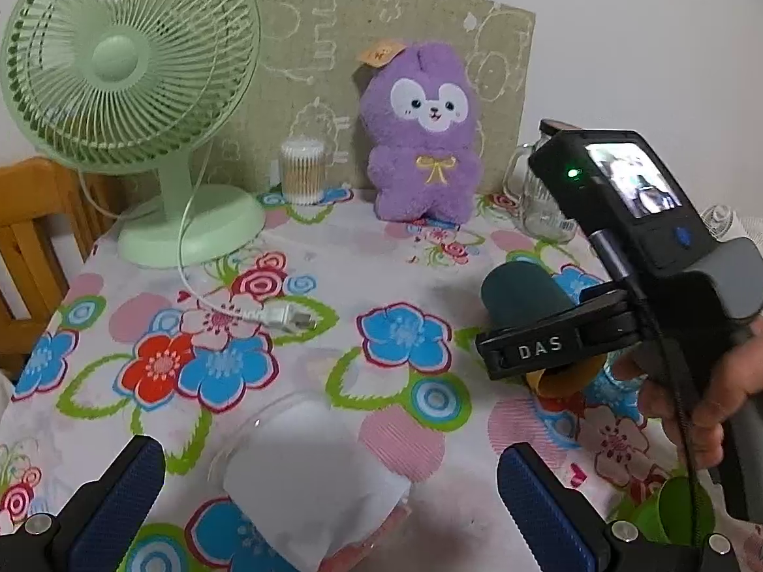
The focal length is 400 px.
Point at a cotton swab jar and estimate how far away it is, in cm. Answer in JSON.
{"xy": [302, 170], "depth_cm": 44.8}
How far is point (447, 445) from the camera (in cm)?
23.4
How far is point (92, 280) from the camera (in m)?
0.363
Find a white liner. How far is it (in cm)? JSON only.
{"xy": [318, 490], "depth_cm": 15.1}
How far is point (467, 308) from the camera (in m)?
0.332
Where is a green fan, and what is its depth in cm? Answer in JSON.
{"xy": [136, 72], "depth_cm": 22.0}
